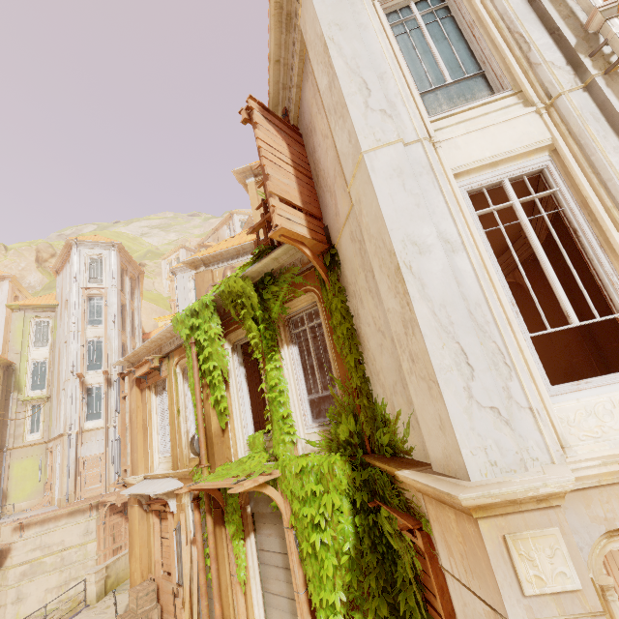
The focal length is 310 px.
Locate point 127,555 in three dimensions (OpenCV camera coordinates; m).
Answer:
(-8.76, 11.83, 14.88)

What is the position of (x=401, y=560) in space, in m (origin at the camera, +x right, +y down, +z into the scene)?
(1.40, 3.81, 4.70)

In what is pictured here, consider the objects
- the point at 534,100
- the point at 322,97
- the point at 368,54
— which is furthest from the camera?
the point at 322,97

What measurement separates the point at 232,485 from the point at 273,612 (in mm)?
3520

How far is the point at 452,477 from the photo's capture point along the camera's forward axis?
3066 mm

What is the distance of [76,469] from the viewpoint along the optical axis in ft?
72.1

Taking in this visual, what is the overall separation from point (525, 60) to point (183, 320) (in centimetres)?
909

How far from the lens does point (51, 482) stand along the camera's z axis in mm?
23188

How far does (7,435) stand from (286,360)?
99.2 ft

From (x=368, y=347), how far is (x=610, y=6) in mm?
5060

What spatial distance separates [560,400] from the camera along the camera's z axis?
315 cm

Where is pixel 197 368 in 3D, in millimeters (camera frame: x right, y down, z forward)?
(-3167, 1659, 8773)

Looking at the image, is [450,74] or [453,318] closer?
[453,318]

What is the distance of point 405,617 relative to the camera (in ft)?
15.2

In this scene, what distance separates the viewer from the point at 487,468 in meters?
2.81

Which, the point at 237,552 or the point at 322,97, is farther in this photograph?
the point at 237,552

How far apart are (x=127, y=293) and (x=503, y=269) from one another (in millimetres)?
31635

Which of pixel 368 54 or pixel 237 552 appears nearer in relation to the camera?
pixel 368 54

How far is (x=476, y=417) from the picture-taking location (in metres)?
2.94

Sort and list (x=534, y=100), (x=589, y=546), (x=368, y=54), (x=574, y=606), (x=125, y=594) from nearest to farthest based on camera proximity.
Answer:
(x=574, y=606) < (x=589, y=546) < (x=534, y=100) < (x=368, y=54) < (x=125, y=594)

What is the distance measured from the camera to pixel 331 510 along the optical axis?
216 inches

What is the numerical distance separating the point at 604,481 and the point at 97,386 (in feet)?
97.3

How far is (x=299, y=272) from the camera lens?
7.02 m
